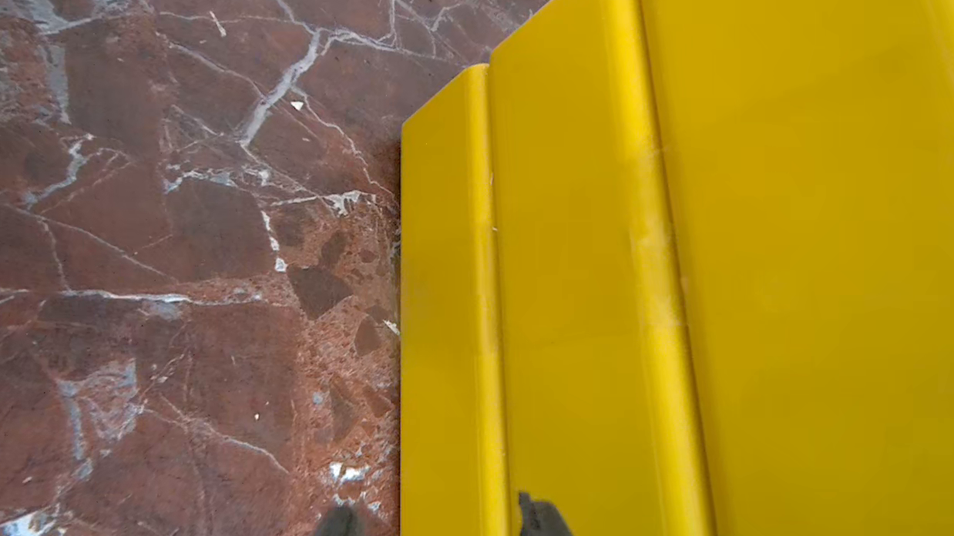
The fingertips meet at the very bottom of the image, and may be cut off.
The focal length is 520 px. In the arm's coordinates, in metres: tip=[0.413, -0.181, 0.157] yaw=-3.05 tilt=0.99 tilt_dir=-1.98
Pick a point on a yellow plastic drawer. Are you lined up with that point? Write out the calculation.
Yellow plastic drawer: pixel (601, 414)
Going straight down, the gripper lands at: (225, 485)
Error right in the picture ~ 0.067 m
Error up in the picture ~ 0.022 m
Picture right, in the arm's axes = (cos(yaw), sin(yaw)) = (cos(-3.05), sin(-3.05)) = (-0.996, -0.091)
Picture up, in the arm's axes = (-sin(yaw), cos(yaw)) = (0.091, -0.996)
Move = error right * picture right + error up * picture up = 0.067 * (-0.996, -0.091) + 0.022 * (0.091, -0.996) = (-0.065, -0.028) m
New position = tip + move = (0.413, -0.181) + (-0.065, -0.028) = (0.348, -0.209) m
Distance to move = sqrt((-0.065)**2 + (-0.028)**2) = 0.071 m
Lined up (within 0.02 m)? 0.071 >= 0.02, so no
